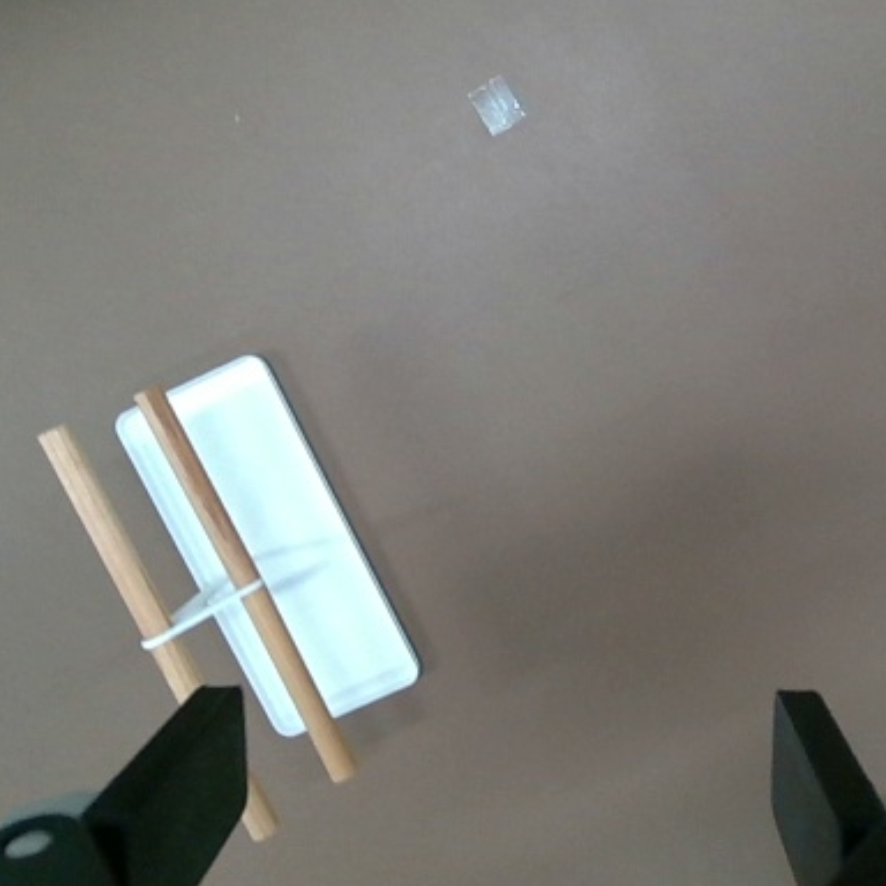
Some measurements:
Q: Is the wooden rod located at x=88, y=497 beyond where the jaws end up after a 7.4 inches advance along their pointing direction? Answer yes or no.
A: yes
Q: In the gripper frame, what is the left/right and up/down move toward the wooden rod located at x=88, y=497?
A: left by 9.2 inches, then down by 1.1 inches
